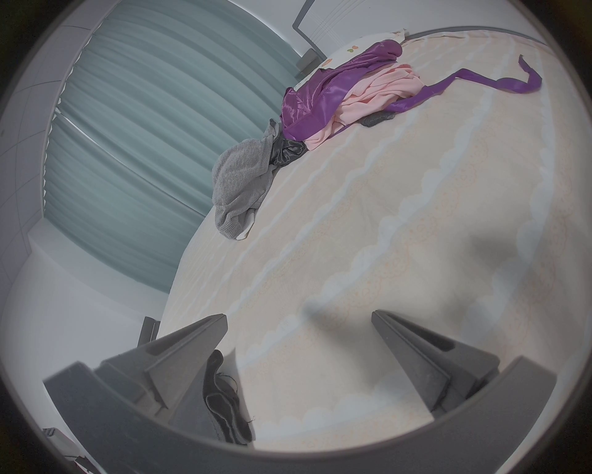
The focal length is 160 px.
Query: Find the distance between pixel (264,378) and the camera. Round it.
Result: about 4in
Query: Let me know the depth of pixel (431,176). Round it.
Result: about 4in
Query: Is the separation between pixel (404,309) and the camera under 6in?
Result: yes
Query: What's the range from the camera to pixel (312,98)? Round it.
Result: about 8in
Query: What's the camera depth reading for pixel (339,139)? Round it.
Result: about 9in
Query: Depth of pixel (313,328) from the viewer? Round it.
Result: about 4in
